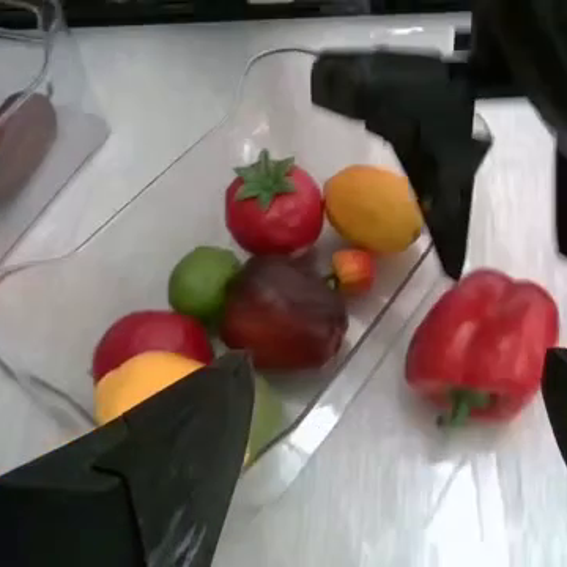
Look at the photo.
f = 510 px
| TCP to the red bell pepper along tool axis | 5.3 inches |
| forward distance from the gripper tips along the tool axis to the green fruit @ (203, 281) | 7.7 inches |
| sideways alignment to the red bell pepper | 2.2 inches to the right |
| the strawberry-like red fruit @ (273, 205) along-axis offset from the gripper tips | 8.5 inches |
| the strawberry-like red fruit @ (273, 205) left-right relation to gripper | left |
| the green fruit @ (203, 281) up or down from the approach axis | down |
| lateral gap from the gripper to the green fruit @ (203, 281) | 3.9 inches to the left |
